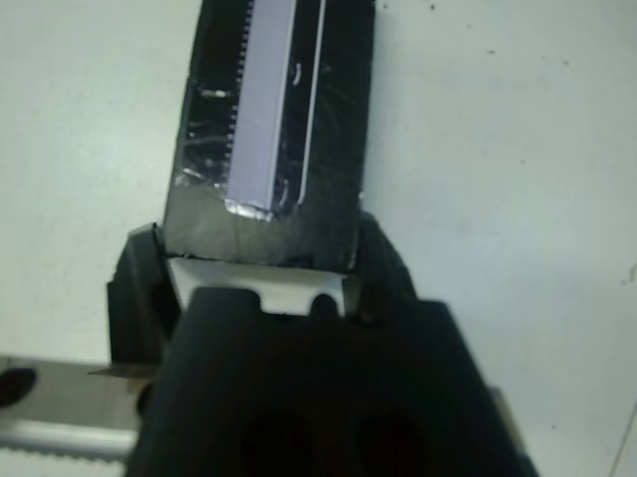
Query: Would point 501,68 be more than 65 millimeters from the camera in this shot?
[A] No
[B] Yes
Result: B
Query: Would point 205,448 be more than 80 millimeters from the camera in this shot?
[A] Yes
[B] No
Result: B
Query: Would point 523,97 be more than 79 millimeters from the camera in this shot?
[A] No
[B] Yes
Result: B
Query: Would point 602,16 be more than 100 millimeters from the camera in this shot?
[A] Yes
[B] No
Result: A
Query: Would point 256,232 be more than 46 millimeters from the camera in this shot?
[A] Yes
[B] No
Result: A
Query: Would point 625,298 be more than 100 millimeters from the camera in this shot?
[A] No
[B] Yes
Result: B
